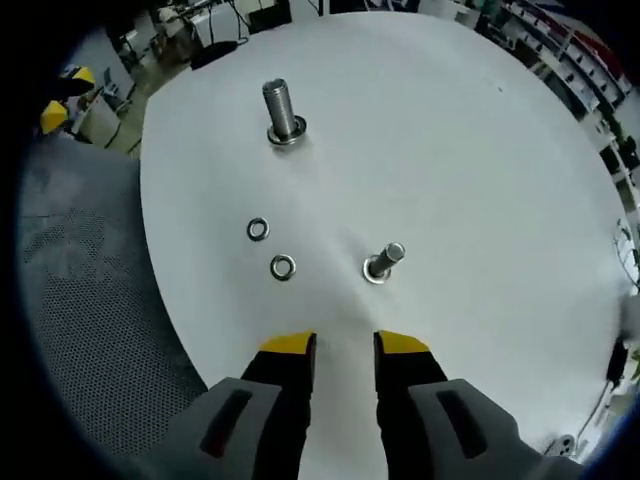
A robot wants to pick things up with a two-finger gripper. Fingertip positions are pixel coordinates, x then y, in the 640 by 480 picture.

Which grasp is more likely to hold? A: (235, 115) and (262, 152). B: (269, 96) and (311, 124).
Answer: B

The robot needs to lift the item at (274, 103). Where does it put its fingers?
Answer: [[259, 113], [303, 114]]

